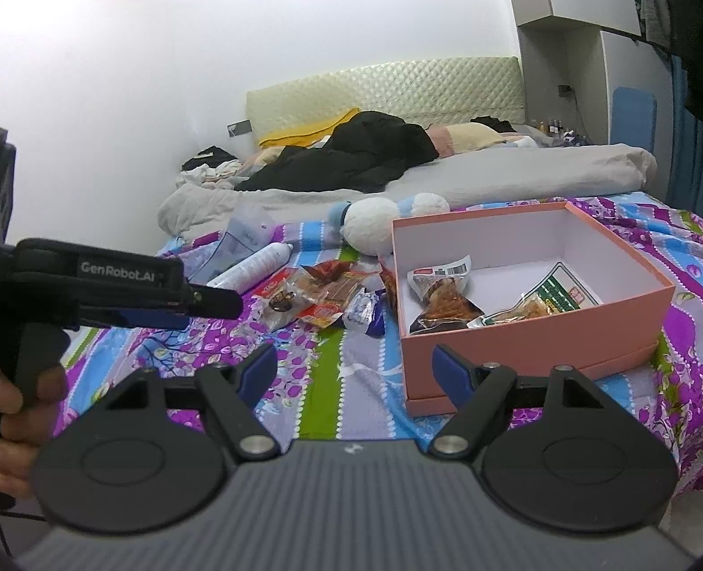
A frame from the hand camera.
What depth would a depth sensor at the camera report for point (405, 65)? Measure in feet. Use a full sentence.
The z-distance from the camera to point (405, 65) is 5.6 feet.

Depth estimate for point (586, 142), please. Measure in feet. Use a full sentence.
From the lens, point (586, 142) is about 5.1 feet away.

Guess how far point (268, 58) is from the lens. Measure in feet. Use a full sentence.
The camera is separated from point (268, 58) by 5.8 feet.

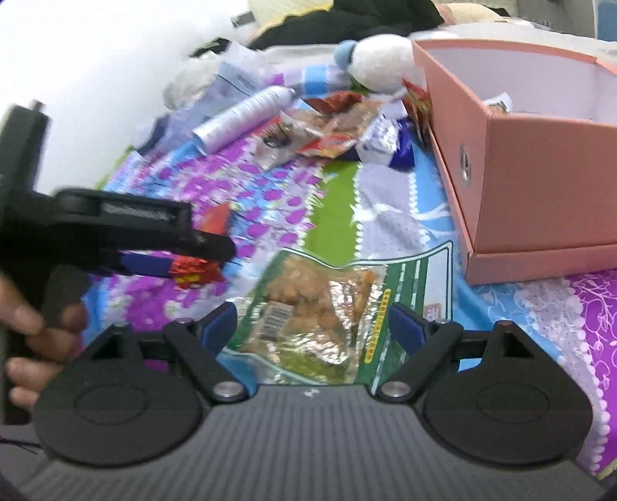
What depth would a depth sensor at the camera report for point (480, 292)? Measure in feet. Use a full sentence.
The z-distance from the camera to point (480, 292) is 0.6 feet.

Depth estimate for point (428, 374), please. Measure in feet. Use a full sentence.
From the lens, point (428, 374) is about 0.2 feet away.

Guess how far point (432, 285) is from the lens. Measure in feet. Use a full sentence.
The camera is separated from point (432, 285) by 0.6 feet.

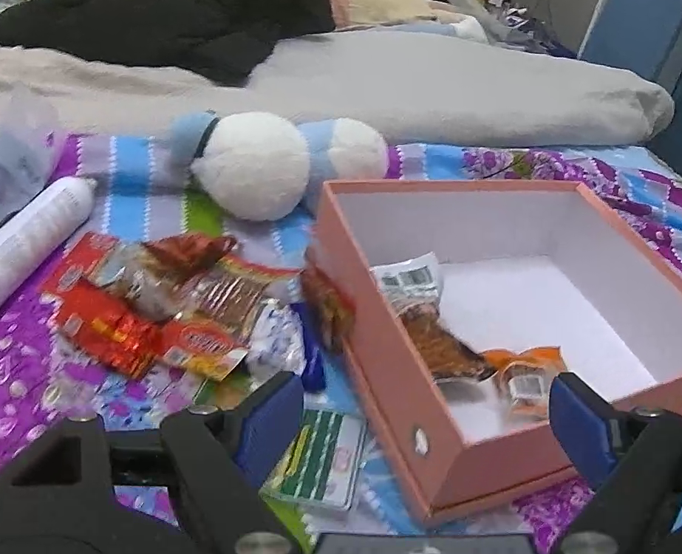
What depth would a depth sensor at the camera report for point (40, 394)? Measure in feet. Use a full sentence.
The z-distance from the camera to point (40, 394) is 1.3 feet.

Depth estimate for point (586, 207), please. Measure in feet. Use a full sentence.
From the lens, point (586, 207) is about 2.1 feet away.

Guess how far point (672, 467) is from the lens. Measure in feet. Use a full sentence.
The camera is separated from point (672, 467) by 0.2 feet.

